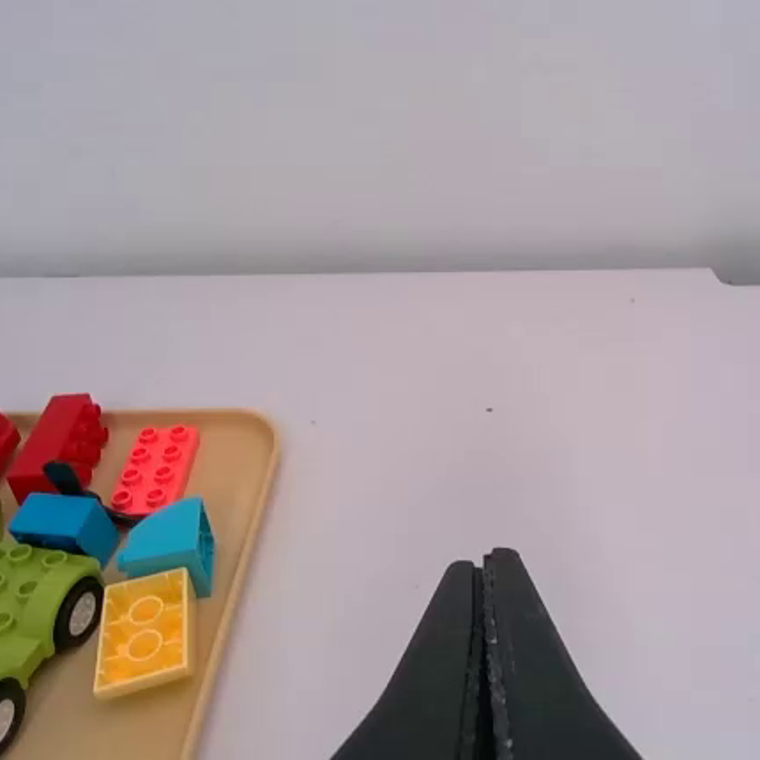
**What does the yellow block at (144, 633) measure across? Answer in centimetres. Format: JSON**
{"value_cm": 3.7}

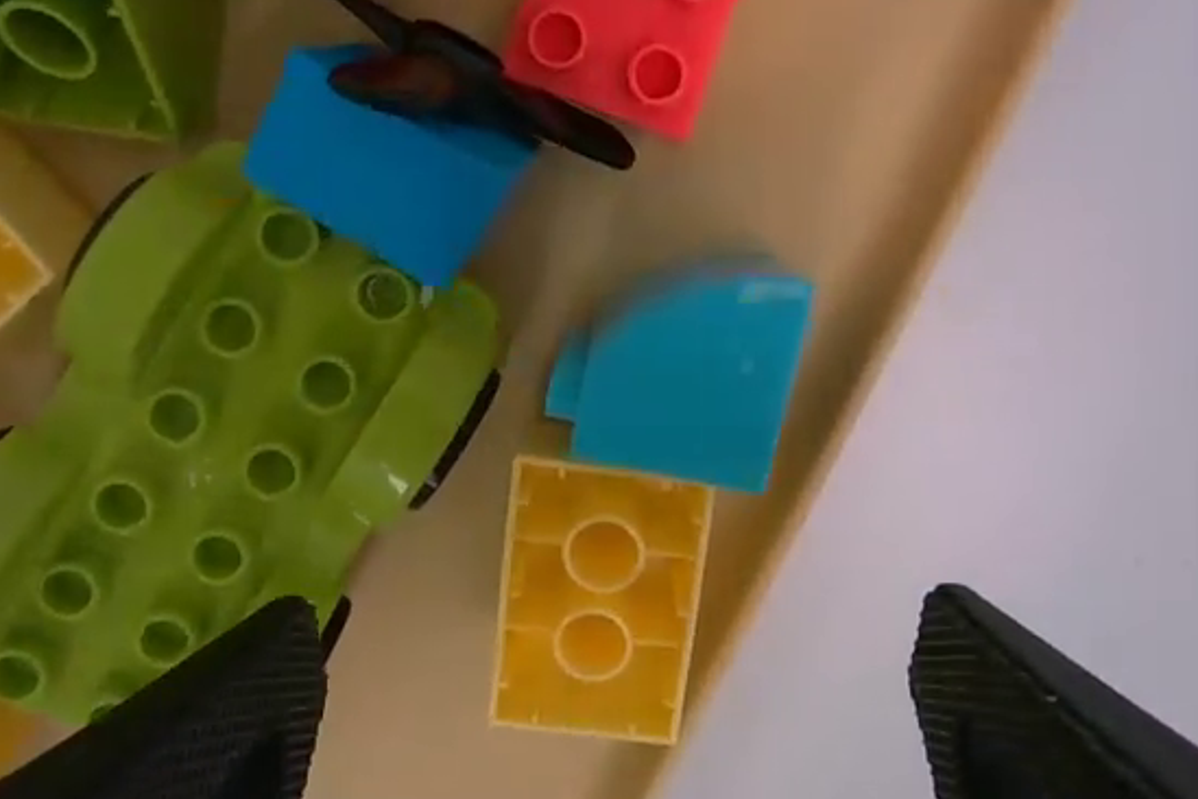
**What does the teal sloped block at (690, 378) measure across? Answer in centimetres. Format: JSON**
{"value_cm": 3.6}

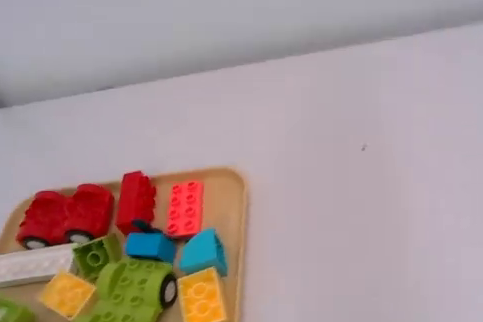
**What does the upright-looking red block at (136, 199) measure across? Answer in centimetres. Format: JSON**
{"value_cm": 3.6}

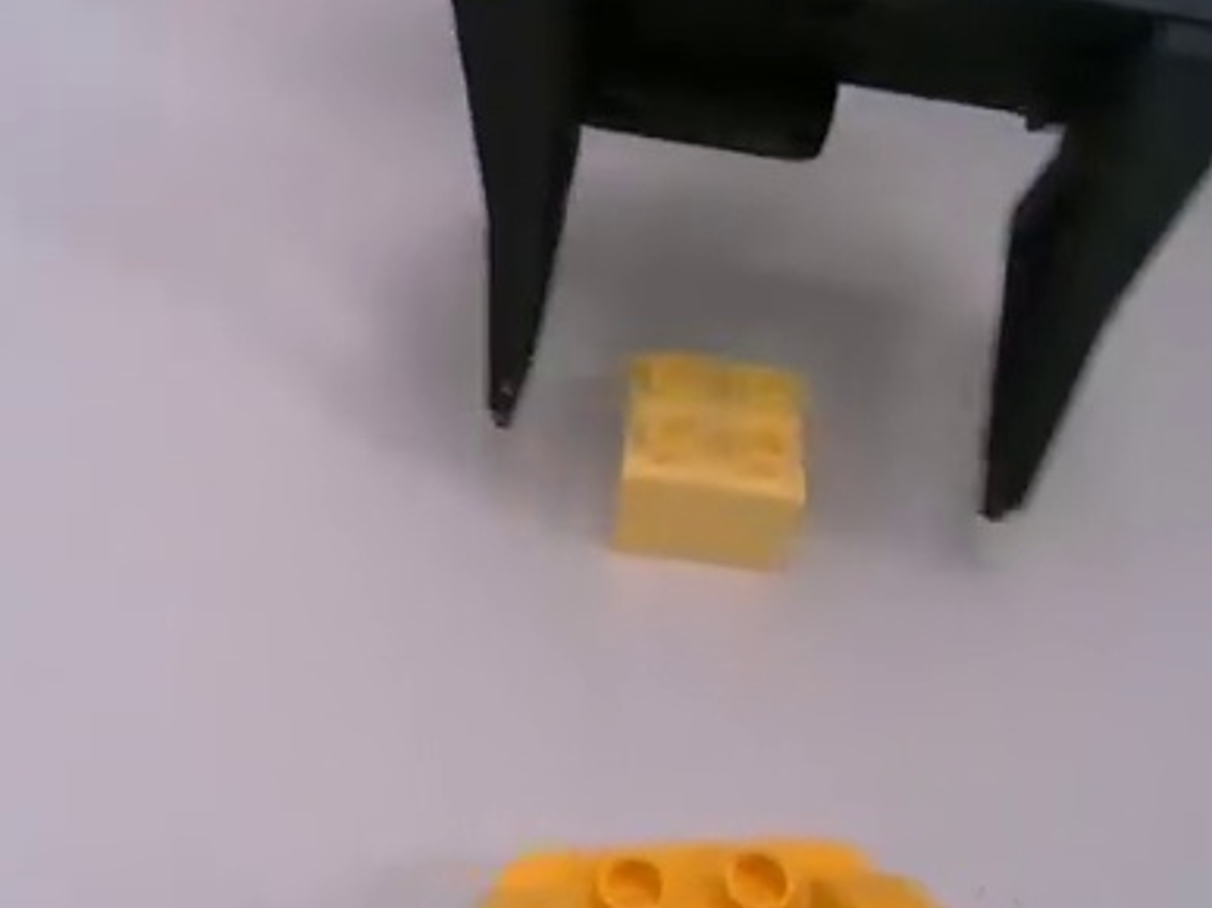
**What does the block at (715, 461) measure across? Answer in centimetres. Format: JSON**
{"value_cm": 3.2}

